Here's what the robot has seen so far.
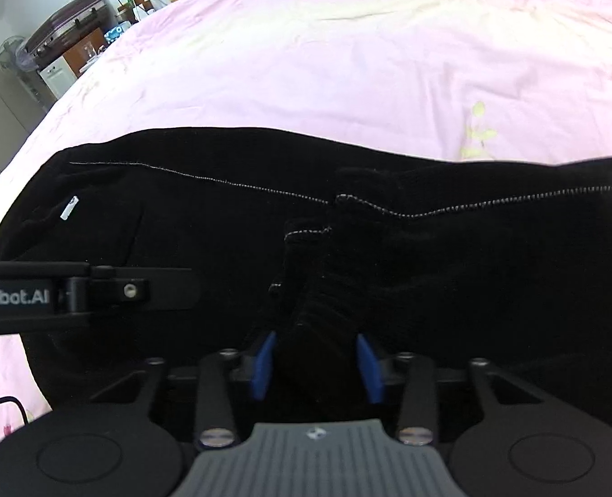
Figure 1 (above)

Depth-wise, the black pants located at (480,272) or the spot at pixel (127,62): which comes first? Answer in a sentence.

In the depth comparison of the black pants located at (480,272) and the spot at pixel (127,62), the closer one is the black pants located at (480,272).

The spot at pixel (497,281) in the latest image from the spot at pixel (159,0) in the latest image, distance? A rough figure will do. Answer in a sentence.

The straight-line distance between the spot at pixel (497,281) in the latest image and the spot at pixel (159,0) in the latest image is 78 inches.

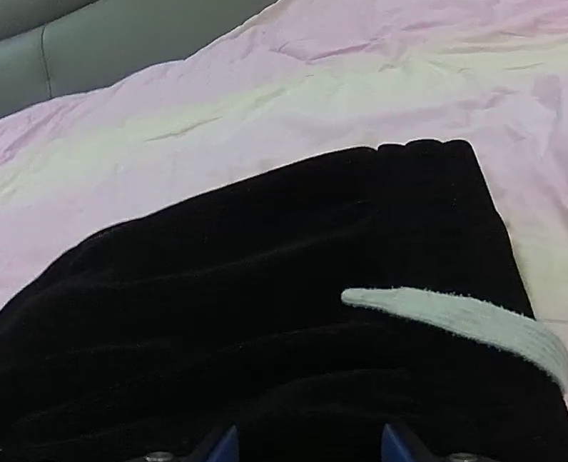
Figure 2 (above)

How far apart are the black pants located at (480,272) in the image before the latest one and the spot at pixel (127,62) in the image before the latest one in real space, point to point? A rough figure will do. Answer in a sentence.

In the real scene, the black pants located at (480,272) in the image before the latest one and the spot at pixel (127,62) in the image before the latest one are separated by 39 inches, point to point.

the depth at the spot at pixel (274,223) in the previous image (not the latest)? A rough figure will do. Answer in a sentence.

The depth of the spot at pixel (274,223) in the previous image (not the latest) is 10 inches.

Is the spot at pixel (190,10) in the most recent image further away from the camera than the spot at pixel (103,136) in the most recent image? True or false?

True

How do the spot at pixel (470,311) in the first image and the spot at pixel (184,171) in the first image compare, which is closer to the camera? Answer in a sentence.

For the spot at pixel (470,311) in the first image versus the spot at pixel (184,171) in the first image, closer to the camera is the spot at pixel (470,311) in the first image.

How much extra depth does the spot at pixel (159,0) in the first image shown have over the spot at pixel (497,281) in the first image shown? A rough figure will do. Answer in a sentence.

The spot at pixel (159,0) in the first image shown is more remote from the camera than the spot at pixel (497,281) in the first image shown by 46 inches.

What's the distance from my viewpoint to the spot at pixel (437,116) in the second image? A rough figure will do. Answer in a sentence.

The z-distance from the camera to the spot at pixel (437,116) in the second image is 20 inches.

